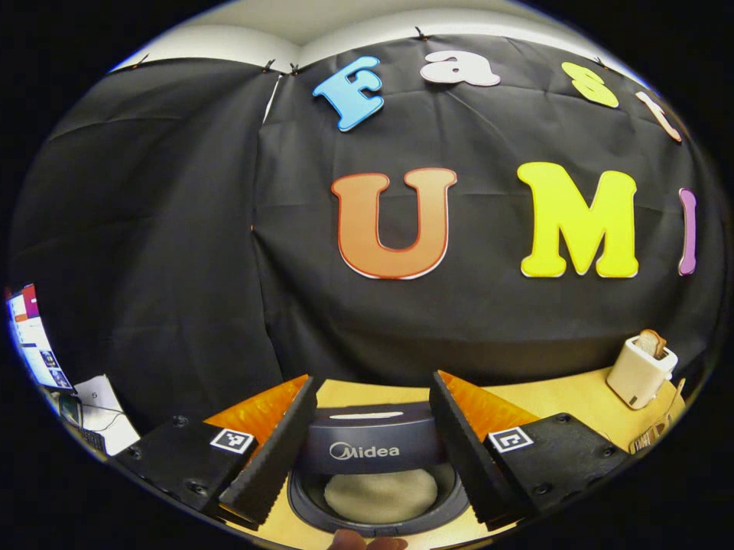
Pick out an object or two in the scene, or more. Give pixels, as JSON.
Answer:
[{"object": "monitor", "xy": [33, 339]}, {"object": "white-filled pot", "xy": [381, 497]}]

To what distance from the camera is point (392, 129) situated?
21.47 inches

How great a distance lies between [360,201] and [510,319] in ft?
1.62

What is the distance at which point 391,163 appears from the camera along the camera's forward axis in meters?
0.56

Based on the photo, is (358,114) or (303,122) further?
(303,122)

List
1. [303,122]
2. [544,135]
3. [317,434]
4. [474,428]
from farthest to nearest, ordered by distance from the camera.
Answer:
[303,122]
[544,135]
[317,434]
[474,428]

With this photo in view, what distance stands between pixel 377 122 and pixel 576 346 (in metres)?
0.87

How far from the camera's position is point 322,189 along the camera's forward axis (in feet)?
2.10

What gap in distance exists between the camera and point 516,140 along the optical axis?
40.0 centimetres

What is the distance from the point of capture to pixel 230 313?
2.090ft

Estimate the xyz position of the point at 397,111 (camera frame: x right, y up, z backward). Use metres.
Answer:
(0.079, 0.522, -0.526)

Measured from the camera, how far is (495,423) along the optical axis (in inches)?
2.88

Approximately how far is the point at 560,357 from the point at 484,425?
60.9 cm

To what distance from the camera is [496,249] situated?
1.564 ft

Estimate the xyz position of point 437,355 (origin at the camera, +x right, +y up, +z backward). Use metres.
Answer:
(0.176, -0.231, -0.559)

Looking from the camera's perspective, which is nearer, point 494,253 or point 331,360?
point 494,253

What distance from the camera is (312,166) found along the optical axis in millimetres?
647

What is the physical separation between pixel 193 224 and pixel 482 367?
905 millimetres
